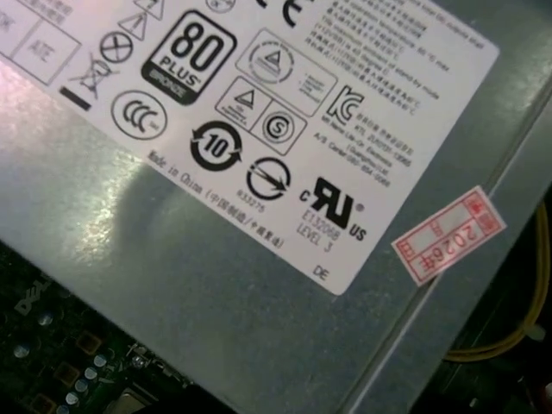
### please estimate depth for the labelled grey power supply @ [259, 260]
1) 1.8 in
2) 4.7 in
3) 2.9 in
1

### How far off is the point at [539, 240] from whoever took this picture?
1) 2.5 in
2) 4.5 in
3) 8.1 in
2

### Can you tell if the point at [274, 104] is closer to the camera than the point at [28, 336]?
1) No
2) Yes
2

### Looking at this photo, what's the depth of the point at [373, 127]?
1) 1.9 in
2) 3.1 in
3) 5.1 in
1

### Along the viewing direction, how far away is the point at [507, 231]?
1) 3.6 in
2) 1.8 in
2

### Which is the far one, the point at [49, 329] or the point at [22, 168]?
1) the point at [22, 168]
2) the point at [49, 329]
2

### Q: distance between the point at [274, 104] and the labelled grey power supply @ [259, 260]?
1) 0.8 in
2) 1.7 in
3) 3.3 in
1

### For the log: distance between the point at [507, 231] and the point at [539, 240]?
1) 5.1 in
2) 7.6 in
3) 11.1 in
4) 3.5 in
4

